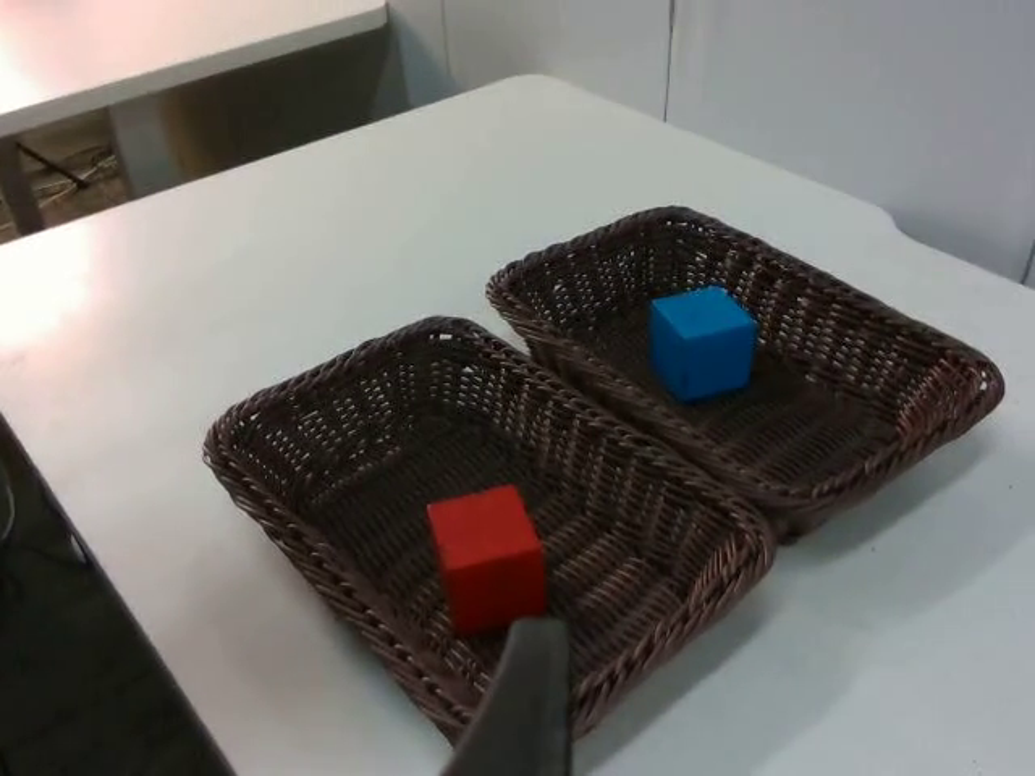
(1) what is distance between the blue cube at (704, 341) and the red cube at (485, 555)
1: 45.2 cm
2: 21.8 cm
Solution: 2
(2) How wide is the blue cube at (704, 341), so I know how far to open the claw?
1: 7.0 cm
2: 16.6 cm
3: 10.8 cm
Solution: 1
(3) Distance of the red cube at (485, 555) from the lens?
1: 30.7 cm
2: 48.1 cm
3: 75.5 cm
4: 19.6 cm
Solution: 2
